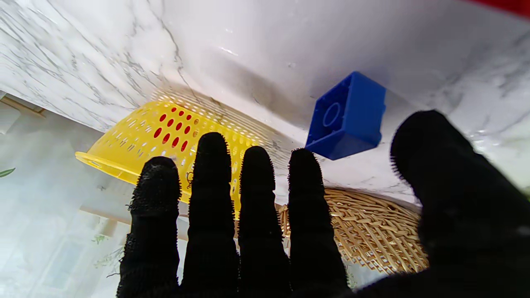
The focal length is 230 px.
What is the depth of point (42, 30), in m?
0.15
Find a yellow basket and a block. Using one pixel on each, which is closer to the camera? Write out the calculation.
Yellow basket: at (162, 128), depth ~ 16.6 cm
Block: at (345, 129), depth ~ 9.6 cm
Comparison: 9.6 < 16.6
Answer: block
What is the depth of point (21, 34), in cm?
17.0
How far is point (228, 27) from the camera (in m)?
0.10
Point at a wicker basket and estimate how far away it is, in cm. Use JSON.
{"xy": [374, 224], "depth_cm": 23.2}
